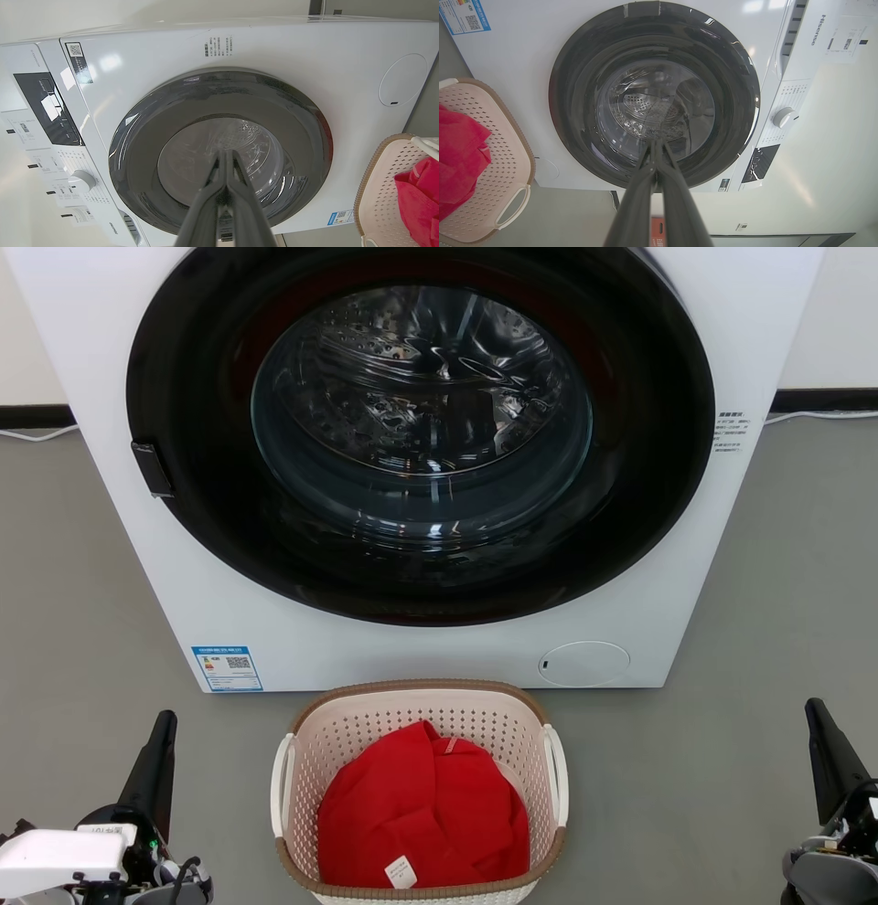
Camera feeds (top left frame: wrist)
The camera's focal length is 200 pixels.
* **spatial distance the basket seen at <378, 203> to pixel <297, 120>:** 32.5cm.
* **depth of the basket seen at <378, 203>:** 46.2cm.
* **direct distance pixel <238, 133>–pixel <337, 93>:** 23.0cm.
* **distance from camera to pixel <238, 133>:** 47.7cm.
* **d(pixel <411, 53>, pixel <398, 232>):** 41.2cm.
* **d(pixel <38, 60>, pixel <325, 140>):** 57.6cm.
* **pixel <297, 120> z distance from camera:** 38.7cm.
